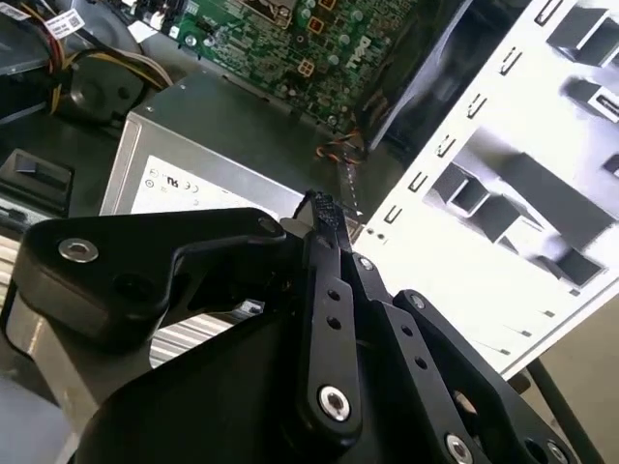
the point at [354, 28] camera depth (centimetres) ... 30.2
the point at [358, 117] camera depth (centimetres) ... 25.9
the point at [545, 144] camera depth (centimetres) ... 35.4
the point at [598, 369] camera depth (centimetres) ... 175.0
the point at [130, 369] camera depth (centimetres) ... 6.6
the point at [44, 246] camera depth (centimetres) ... 6.7
